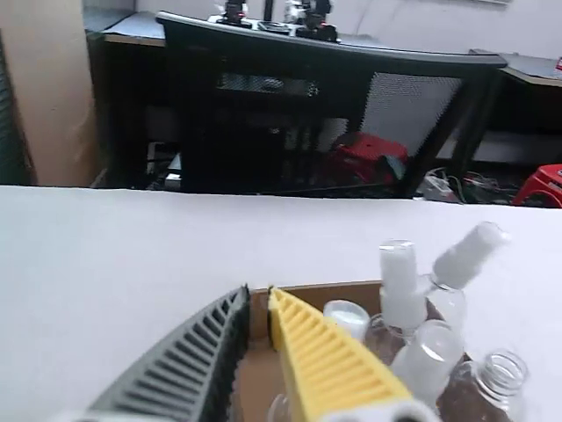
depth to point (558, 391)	31 cm
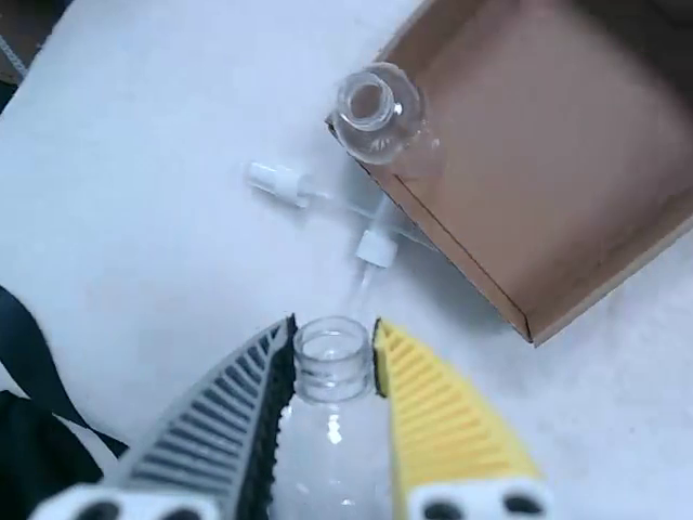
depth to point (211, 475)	8 cm
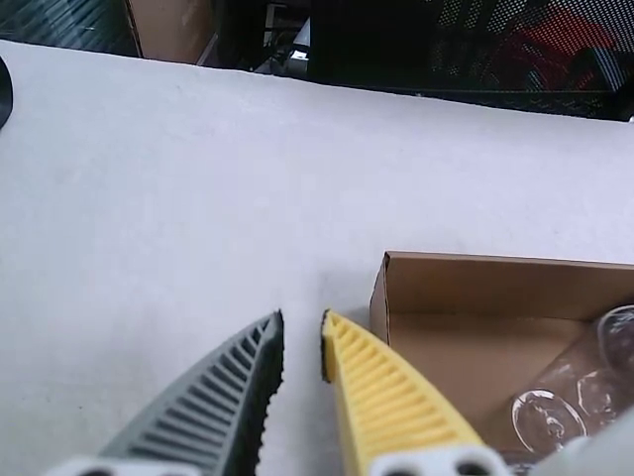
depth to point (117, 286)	24 cm
